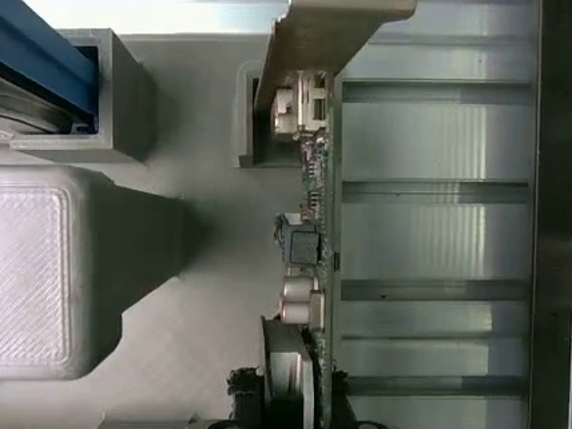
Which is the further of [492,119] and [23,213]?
[492,119]

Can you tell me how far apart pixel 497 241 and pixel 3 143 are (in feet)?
0.647

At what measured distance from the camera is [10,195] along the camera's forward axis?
6.4cm

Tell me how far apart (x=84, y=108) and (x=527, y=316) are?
18.2 centimetres

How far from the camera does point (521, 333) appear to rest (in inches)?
8.45

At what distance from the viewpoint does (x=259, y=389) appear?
13.0 centimetres

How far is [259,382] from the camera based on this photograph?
5.28 inches

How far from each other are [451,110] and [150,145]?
0.119 meters

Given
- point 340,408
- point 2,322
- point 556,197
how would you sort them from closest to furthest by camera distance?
point 2,322 → point 340,408 → point 556,197

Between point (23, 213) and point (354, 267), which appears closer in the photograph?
point (23, 213)

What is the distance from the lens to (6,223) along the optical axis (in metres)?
0.064

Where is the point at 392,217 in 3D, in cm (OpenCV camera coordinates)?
(4.2, 0.1, 21.4)

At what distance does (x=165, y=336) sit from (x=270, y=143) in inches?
3.44

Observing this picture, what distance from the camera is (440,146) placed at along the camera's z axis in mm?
214

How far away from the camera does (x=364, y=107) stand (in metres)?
0.213

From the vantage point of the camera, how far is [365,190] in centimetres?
21.3

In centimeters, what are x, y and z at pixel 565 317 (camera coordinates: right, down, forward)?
(10.5, 3.9, 20.0)

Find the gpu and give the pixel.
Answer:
(317, 218)
